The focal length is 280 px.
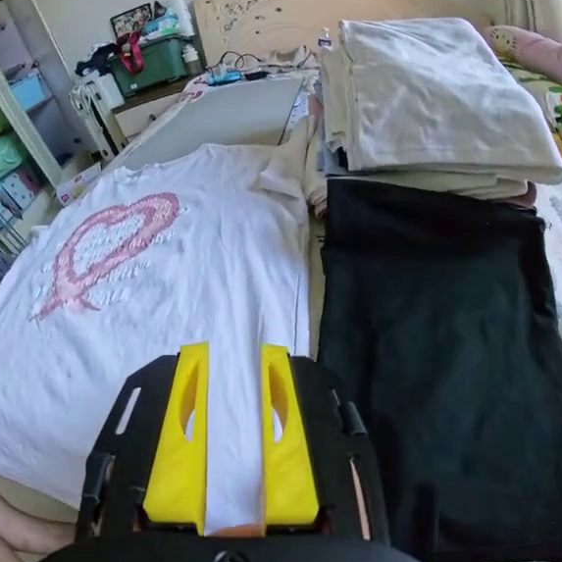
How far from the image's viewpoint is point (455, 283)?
0.525 m

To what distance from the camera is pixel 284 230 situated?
2.479 feet

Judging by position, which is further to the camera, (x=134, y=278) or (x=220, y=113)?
(x=220, y=113)

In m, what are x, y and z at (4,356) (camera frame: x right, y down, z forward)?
(-0.862, 0.175, 0.570)

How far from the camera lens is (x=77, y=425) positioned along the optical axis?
430mm

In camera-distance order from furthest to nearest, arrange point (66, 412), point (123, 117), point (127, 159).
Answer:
point (123, 117)
point (127, 159)
point (66, 412)

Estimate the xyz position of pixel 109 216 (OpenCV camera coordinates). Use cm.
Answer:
(-66.2, -29.3, 98.0)

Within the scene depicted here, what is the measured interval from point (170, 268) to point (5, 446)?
668mm

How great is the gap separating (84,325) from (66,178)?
16.419ft

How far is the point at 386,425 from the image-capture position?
1.201 feet

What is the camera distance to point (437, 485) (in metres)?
0.290

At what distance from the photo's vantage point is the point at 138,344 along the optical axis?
0.556 m

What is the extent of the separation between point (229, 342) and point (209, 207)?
19.93 inches

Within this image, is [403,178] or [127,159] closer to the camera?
[403,178]

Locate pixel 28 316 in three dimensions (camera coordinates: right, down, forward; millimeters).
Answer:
(-820, 61, 672)

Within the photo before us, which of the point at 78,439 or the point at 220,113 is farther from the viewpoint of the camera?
the point at 220,113

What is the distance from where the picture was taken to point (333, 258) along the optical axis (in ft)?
2.003

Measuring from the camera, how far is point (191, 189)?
38.52 inches

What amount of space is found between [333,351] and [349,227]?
28.3 cm

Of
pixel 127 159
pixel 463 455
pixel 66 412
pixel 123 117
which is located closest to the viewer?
pixel 463 455

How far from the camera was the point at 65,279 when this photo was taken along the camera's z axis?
76.2 centimetres

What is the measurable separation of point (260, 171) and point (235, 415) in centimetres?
85.2

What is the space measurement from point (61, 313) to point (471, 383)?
1010mm
